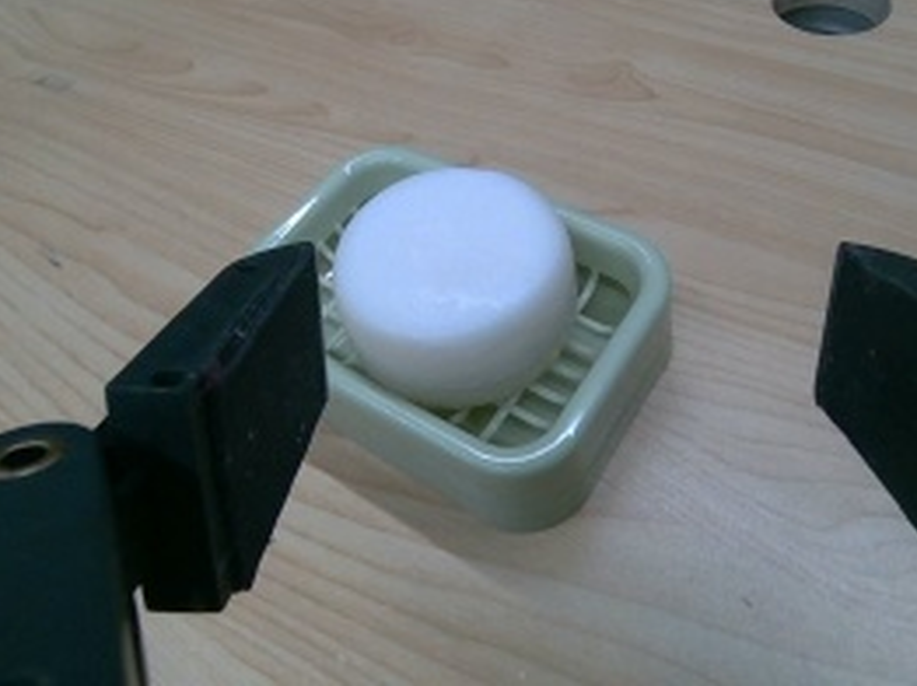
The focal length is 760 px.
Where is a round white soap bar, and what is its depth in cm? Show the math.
Position in the image: (456, 278)
Edge pixels: (337, 287), (575, 287)
Size in pixels = 575 - 337 = 238 px
True size ≈ 6.2 cm
Depth = focal length × true size / size in pixels = 760 × 6.2 / 238 = 19.8 cm
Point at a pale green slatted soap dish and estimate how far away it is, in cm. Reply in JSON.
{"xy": [512, 453], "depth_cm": 18.3}
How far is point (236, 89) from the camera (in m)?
0.35
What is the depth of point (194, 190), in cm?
31.0
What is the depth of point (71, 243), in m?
0.30
